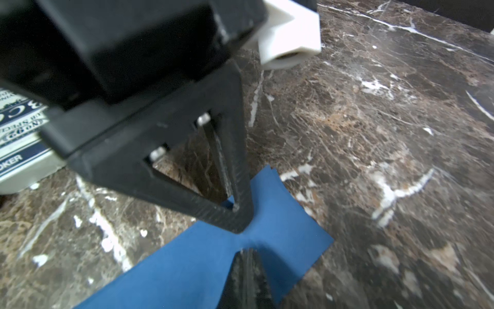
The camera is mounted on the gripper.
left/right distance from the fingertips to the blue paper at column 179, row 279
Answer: Left: 3.7 centimeters
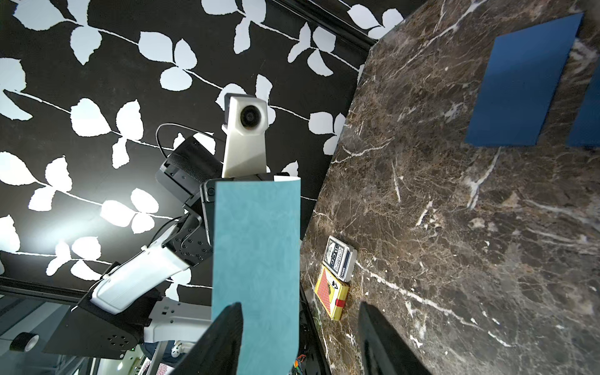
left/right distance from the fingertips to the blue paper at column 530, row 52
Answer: Right: 24.1 centimeters
